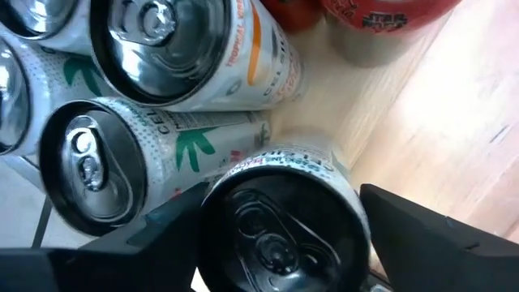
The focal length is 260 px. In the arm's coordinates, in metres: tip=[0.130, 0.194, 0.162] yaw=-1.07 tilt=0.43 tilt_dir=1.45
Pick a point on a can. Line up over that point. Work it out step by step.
Can: pixel (284, 235)
Spot straight below the gripper: (286, 194)
Error right in the picture ≈ 0.007 m
Error up in the picture ≈ -0.004 m
Picture right, in the arm's axes = (cos(yaw), sin(yaw)) = (cos(-1.07), sin(-1.07)) = (0.480, -0.877)
Picture up, in the arm's axes = (-sin(yaw), cos(yaw)) = (0.877, 0.480)
Move = error right × picture right + error up × picture up = 0.007 × (0.480, -0.877) + (-0.004) × (0.877, 0.480) = (0.000, -0.008) m
New position = tip + move = (0.130, 0.194) + (0.000, -0.008) = (0.130, 0.186) m
Length of the move = √(0.000² + (-0.008)²) = 0.008 m
Lined up to begin with (within 0.02 m)? 0.008 < 0.02, so yes
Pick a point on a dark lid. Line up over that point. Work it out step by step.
Dark lid: pixel (159, 37)
Spot straight below the gripper: (286, 194)
Error right in the picture ≈ -0.031 m
Error up in the picture ≈ 0.057 m
Picture right, in the arm's axes = (cos(yaw), sin(yaw)) = (cos(-1.07), sin(-1.07)) = (0.480, -0.877)
Picture up, in the arm's axes = (-sin(yaw), cos(yaw)) = (0.877, 0.480)
Move = error right × picture right + error up × picture up = -0.031 × (0.480, -0.877) + 0.057 × (0.877, 0.480) = (0.035, 0.055) m
New position = tip + move = (0.130, 0.194) + (0.035, 0.055) = (0.165, 0.249) m
Length of the move = √(0.035² + 0.055²) = 0.065 m
Lined up to begin with (within 0.02 m)? 0.065 ≥ 0.02, so no
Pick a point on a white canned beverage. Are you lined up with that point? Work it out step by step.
White canned beverage: pixel (191, 55)
Spot straight below the gripper: (286, 194)
Error right in the picture ≈ -0.021 m
Error up in the picture ≈ 0.051 m
Picture right, in the arm's axes = (cos(yaw), sin(yaw)) = (cos(-1.07), sin(-1.07)) = (0.480, -0.877)
Picture up, in the arm's axes = (-sin(yaw), cos(yaw)) = (0.877, 0.480)
Move = error right × picture right + error up × picture up = -0.021 × (0.480, -0.877) + 0.051 × (0.877, 0.480) = (0.035, 0.043) m
New position = tip + move = (0.130, 0.194) + (0.035, 0.043) = (0.165, 0.237) m
Length of the move = √(0.035² + 0.043²) = 0.055 m
Lined up (within 0.02 m)? 0.055 ≥ 0.02, so no
